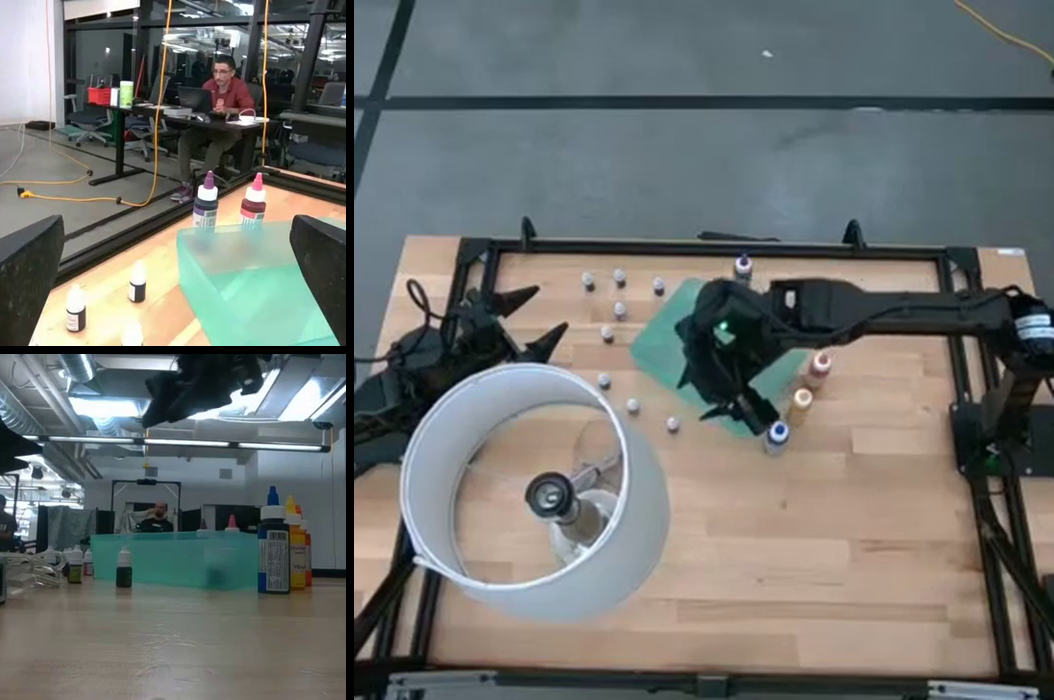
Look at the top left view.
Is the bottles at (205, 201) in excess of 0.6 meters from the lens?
No.
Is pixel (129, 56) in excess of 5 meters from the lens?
No.
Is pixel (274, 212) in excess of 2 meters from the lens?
No.
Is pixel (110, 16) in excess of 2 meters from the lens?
Yes.
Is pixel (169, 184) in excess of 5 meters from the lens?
No.
